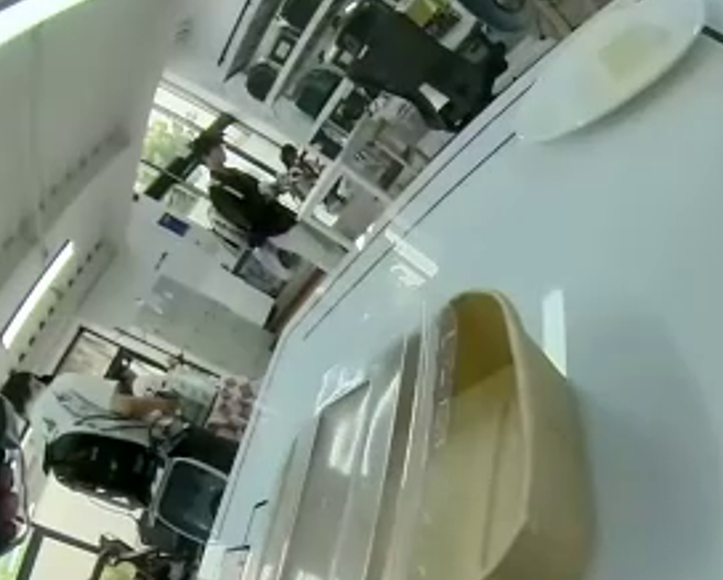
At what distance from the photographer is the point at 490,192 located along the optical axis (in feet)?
1.048

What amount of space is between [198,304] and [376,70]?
151.81 inches

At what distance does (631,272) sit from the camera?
0.162 metres

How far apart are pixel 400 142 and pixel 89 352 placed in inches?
172.04

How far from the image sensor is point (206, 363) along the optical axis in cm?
480.4

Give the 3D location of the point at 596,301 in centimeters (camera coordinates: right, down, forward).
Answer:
(10.3, 0.0, 16.9)

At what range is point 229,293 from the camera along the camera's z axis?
17.827ft

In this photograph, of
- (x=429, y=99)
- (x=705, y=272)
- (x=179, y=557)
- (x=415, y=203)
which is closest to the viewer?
(x=705, y=272)

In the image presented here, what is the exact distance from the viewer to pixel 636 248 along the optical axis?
0.548ft

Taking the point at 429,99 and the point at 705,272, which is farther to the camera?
the point at 429,99

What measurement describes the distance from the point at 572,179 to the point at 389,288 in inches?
7.56

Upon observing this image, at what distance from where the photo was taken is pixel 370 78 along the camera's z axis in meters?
2.305

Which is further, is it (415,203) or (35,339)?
(35,339)

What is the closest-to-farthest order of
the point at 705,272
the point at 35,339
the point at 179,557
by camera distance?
the point at 705,272, the point at 179,557, the point at 35,339

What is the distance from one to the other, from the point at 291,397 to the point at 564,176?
1.250ft

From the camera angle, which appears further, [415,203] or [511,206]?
[415,203]

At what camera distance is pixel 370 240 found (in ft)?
1.696

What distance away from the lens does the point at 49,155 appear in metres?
3.118

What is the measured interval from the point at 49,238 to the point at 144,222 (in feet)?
6.601

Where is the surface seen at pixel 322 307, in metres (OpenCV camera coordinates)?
(-0.052, 0.023, 0.562)

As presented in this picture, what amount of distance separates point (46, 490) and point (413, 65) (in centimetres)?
530.9

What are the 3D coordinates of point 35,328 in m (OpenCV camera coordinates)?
(-3.874, 0.185, 4.152)

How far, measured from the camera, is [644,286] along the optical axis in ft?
0.498
